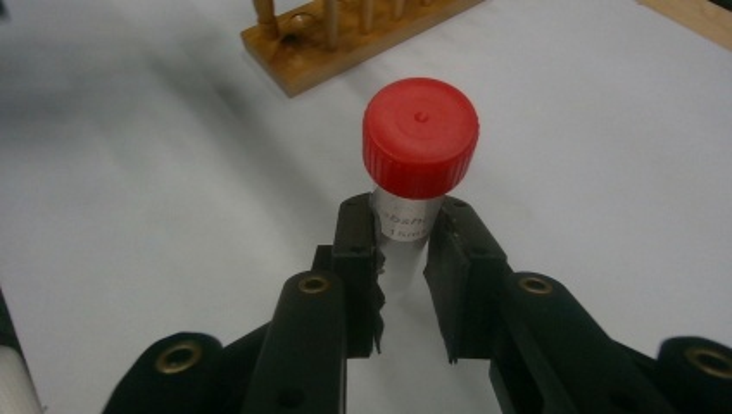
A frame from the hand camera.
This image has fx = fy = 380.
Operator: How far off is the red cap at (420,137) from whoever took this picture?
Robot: 6.4 cm.
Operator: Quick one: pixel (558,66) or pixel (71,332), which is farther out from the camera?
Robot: Pixel (558,66).
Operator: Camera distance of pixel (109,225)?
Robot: 21.4 cm.
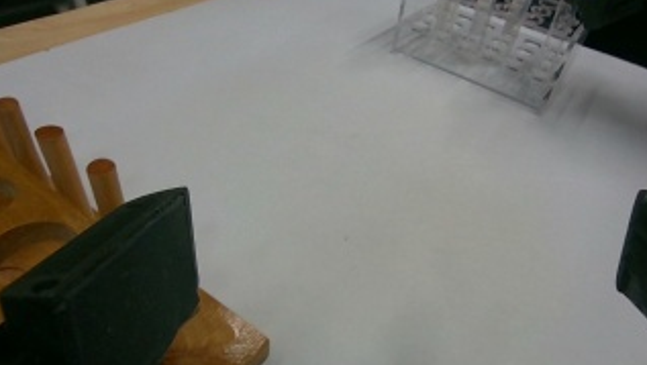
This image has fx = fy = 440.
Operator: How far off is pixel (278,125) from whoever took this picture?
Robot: 32.8 cm.
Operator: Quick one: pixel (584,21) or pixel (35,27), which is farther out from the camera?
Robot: Pixel (35,27).
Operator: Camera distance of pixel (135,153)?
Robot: 29.2 cm.
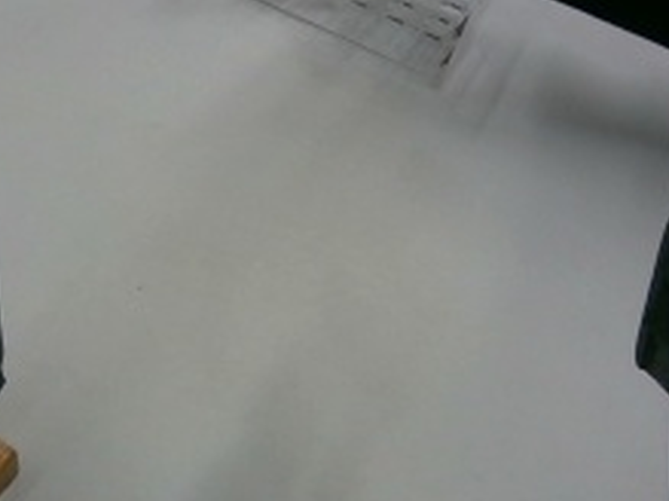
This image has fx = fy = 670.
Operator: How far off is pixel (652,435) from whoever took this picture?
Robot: 27.1 cm.
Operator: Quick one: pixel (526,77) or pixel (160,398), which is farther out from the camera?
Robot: Pixel (526,77).
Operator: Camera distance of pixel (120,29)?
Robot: 36.0 cm.
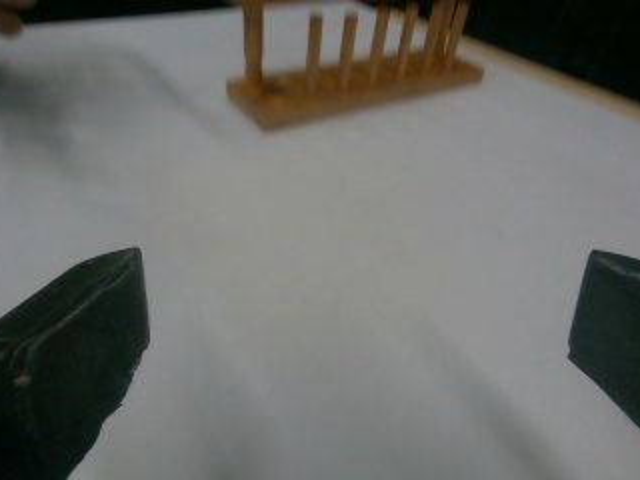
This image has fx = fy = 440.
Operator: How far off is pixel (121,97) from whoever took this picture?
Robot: 34.7 cm.
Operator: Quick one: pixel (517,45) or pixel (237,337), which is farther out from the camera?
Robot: Pixel (517,45).
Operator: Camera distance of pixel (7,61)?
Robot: 38.3 cm.
